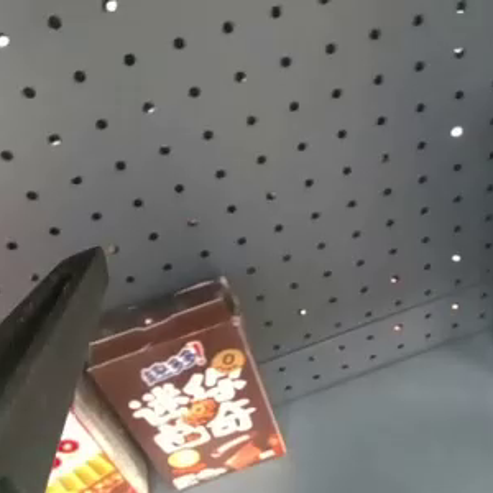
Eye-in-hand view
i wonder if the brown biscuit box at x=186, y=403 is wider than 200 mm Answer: no
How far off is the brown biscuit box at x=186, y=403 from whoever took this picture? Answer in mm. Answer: approximately 349 mm
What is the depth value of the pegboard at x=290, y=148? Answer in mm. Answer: approximately 313 mm
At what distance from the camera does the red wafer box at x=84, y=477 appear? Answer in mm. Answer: approximately 354 mm
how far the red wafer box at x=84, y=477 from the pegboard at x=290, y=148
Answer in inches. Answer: approximately 9.7 in
